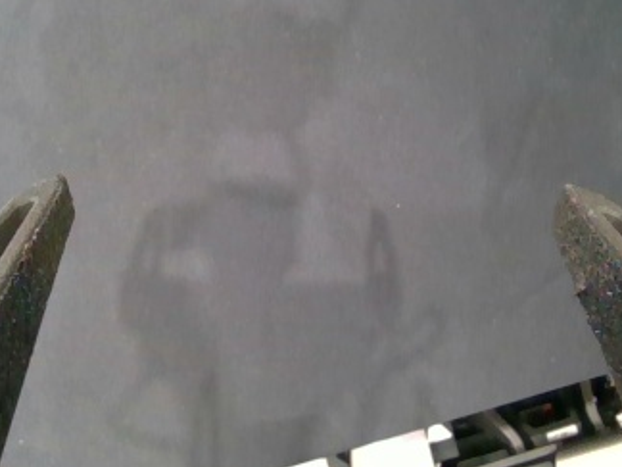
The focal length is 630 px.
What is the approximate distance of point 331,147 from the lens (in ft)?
0.982

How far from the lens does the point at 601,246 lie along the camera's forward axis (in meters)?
0.112

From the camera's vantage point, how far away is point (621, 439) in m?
0.364

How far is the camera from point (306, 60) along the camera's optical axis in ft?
0.962

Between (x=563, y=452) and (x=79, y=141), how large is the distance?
0.308 m

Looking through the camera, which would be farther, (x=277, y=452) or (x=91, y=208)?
(x=277, y=452)

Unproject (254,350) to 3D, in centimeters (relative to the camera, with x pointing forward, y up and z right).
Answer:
(30.5, -5.7, -2.8)

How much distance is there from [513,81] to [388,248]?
10.1 cm

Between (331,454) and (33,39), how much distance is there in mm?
246

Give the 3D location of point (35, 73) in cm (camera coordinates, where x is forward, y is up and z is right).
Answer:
(27.6, 7.4, -12.7)

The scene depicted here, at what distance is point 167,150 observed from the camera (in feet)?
0.948

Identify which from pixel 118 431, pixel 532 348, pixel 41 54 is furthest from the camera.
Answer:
pixel 532 348

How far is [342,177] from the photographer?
11.89 inches

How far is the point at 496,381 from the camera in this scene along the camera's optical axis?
323mm

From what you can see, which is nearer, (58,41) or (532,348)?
(58,41)

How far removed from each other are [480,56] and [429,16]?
32 millimetres

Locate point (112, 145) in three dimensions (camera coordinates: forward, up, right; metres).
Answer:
(0.285, 0.041, -0.093)

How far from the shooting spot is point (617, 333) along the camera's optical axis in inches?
4.25

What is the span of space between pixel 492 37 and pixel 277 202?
130 mm

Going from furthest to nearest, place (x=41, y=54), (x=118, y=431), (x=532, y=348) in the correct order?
(x=532, y=348) > (x=118, y=431) > (x=41, y=54)

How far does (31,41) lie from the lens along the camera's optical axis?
274 millimetres
